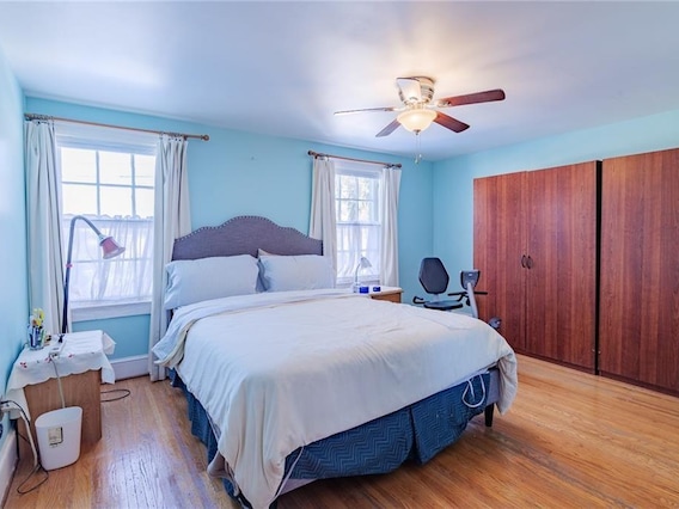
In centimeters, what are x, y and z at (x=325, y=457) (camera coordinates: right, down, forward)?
(-6, 91, 166)

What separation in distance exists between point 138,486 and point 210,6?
2.44m

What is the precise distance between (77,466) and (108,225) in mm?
1932

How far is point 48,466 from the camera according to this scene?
2.05m

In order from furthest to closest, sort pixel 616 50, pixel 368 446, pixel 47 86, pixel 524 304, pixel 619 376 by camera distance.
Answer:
pixel 524 304 → pixel 619 376 → pixel 47 86 → pixel 616 50 → pixel 368 446

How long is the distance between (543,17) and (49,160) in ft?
11.5

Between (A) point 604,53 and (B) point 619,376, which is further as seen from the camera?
(B) point 619,376

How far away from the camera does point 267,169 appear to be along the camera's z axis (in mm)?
4043

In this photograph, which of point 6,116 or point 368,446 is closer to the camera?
point 368,446

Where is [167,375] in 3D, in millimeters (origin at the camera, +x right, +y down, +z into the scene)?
(-1547, 1097, 3361)

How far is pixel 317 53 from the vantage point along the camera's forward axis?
224cm

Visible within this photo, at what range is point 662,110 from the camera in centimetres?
323

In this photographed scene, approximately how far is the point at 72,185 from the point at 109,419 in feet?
6.31

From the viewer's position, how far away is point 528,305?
389 centimetres

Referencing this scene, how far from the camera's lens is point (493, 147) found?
4.65 m

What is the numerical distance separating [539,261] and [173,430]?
3.61 m

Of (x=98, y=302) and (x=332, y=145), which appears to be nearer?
(x=98, y=302)

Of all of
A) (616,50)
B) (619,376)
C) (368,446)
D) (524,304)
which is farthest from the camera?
(524,304)

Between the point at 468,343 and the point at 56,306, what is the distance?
3085 mm

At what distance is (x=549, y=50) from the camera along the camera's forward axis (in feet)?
7.24

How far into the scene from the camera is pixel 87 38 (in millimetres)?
2110

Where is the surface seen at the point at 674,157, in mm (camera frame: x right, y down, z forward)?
(2693, -781, 2930)

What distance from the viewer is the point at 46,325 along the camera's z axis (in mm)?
2877
